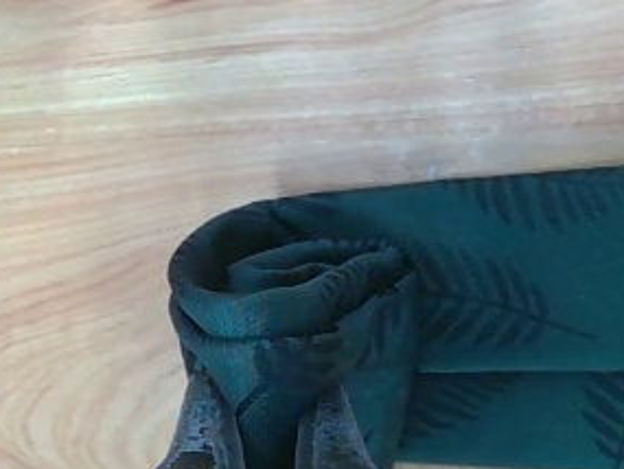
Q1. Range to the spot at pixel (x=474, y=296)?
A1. 159 mm

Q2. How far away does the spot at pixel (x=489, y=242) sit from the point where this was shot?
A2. 158 mm

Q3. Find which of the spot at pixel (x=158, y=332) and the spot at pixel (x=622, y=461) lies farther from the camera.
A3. The spot at pixel (x=158, y=332)

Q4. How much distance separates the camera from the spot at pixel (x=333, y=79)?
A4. 170 mm

